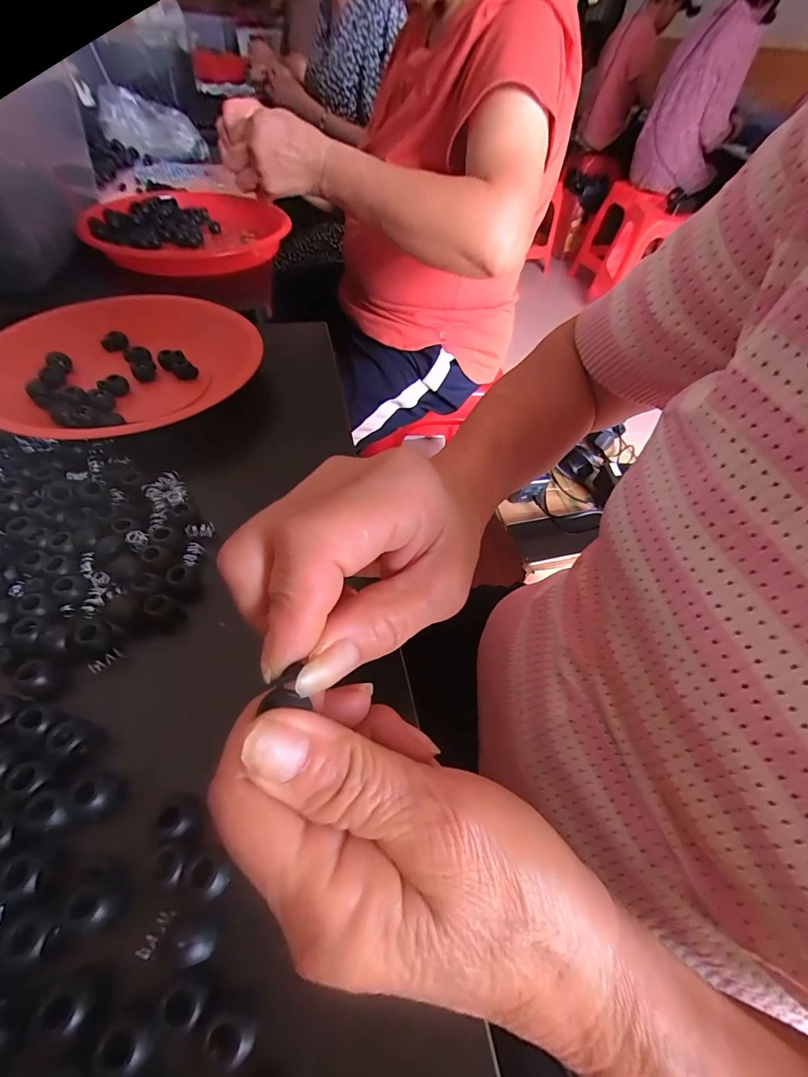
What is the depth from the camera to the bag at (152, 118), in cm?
83.0
